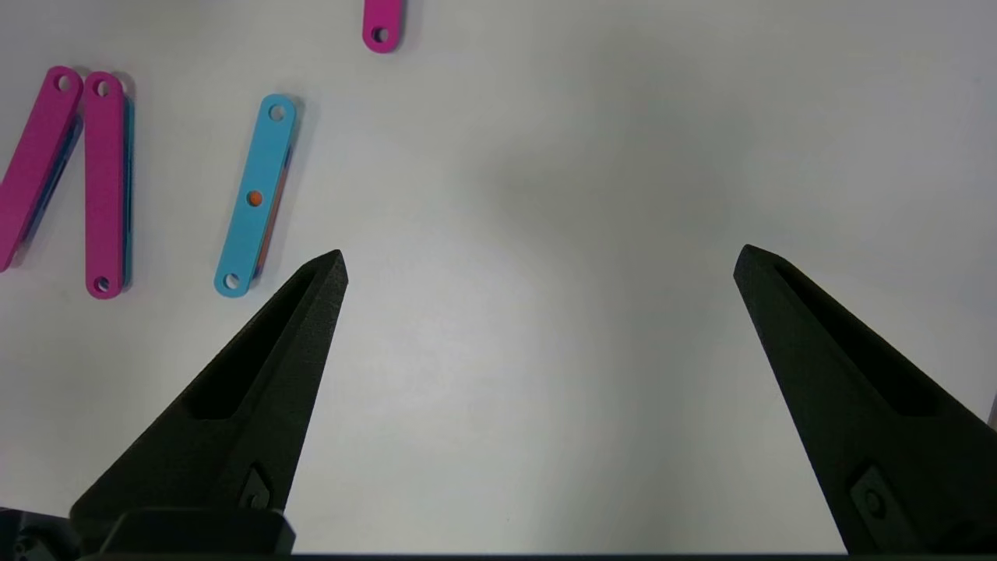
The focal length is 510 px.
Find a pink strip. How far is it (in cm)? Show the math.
Position in the image: (53, 111)
Opposite edges: (11, 159), (49, 175)
Size in pixels = √((49 - 11)² + (175 - 159)²) = 41 px
Real size ≈ 2.3 cm
Distance from the camera = focal length × real size / size in pixels = 510 × 2.3 / 41 = 28.6 cm
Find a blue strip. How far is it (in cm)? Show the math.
Position in the image: (275, 131)
Opposite edges: (230, 296), (283, 96)
Size in pixels = √((283 - 230)² + (296 - 96)²) = 207 px
Real size ≈ 11.9 cm
Distance from the camera = focal length × real size / size in pixels = 510 × 11.9 / 207 = 29.3 cm
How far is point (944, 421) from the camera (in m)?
0.077
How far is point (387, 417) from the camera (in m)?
0.315
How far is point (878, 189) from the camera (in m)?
0.299
